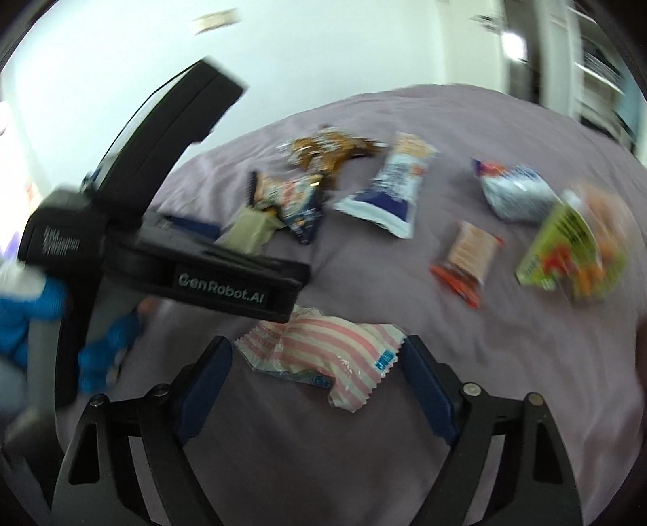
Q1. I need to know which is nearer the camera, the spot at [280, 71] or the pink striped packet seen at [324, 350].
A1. The pink striped packet seen at [324, 350].

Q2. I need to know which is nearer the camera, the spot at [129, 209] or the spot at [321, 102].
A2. The spot at [129, 209].

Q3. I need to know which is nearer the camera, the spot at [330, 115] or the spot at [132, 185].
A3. The spot at [132, 185].

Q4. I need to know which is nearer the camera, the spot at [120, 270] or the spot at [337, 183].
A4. The spot at [120, 270].

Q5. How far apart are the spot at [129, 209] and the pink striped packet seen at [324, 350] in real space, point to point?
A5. 106 millimeters.

